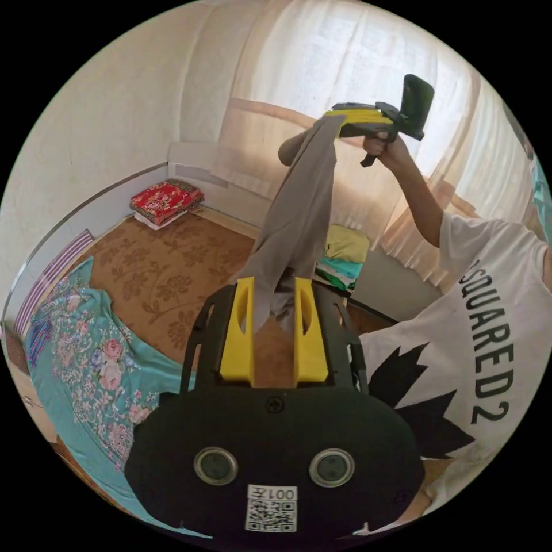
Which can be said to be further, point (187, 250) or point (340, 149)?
point (187, 250)

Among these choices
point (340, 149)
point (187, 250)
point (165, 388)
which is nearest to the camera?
point (165, 388)

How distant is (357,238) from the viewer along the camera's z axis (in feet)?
3.380

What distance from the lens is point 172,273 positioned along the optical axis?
0.982 metres

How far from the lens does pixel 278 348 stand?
2.844ft

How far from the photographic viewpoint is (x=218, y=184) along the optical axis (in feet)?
4.221

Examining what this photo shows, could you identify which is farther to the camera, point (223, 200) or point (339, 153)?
point (223, 200)

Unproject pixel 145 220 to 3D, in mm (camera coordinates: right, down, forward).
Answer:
(-1214, -550, 1120)

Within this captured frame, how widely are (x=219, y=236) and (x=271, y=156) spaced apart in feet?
2.499

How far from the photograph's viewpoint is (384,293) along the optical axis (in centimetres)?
140.9

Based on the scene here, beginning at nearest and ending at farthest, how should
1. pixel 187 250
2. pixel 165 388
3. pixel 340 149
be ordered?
pixel 165 388, pixel 340 149, pixel 187 250

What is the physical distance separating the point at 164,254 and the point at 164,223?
35.8 cm

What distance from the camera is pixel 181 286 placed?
3.119 feet

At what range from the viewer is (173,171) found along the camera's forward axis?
53.14 inches

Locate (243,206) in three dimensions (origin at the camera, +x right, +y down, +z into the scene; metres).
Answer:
(-0.311, -0.669, 1.342)

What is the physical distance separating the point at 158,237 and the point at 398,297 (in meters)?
2.327

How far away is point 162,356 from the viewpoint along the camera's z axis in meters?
0.666

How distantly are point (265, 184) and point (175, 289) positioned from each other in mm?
1021

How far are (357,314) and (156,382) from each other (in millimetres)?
1674

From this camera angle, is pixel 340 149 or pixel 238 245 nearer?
pixel 340 149

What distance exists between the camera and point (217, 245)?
1221 millimetres

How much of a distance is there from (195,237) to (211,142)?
899mm

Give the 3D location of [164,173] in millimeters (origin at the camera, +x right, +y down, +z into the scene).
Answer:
(-1307, -1231, 1345)
